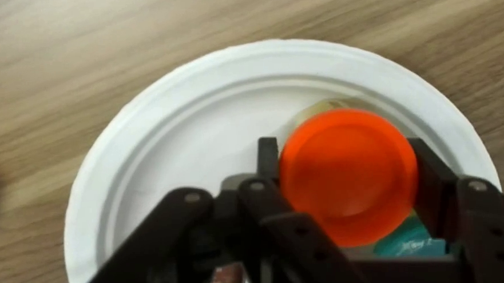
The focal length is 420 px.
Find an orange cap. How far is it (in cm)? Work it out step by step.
Location: (349, 177)
Endpoints: (298, 127), (404, 219)
Size in the image = sqrt((404 - 298)^2 + (219 - 127)^2) = 140 px
Actual size: about 5.0 cm
Depth = focal length * actual size / size in the image = 420 * 5.0 / 140 = 15.0 cm
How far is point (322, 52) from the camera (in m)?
0.184
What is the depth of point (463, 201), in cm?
11.4
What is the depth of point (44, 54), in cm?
20.3
